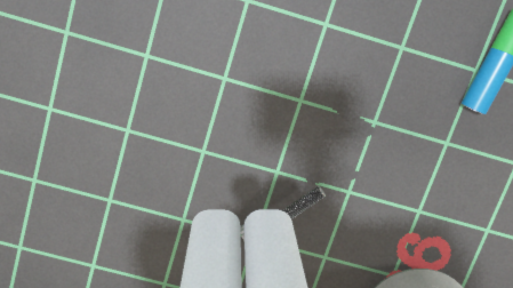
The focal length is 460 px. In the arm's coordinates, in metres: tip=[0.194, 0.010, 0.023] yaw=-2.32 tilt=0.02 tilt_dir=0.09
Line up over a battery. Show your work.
Battery: at (499, 60)
Where the gripper would land: (242, 141)
Offset right in the picture: about 0.103 m
Offset up in the picture: about 0.039 m
Picture right, in the arm's axes = (cos(yaw), sin(yaw)) = (cos(-2.32), sin(-2.32)) = (-0.681, -0.732)
Picture up, in the arm's axes = (-sin(yaw), cos(yaw)) = (0.732, -0.681)
Move = offset right * picture right + offset up * picture up = 0.103 * (-0.681, -0.732) + 0.039 * (0.732, -0.681) = (-0.042, -0.102) m
New position = tip + move = (0.194, 0.010) + (-0.042, -0.102) = (0.152, -0.092) m
Distance to move = sqrt((-0.042)^2 + (-0.102)^2) = 0.110 m
Already lined up (within 0.02 m)? 0.110 >= 0.02, so no
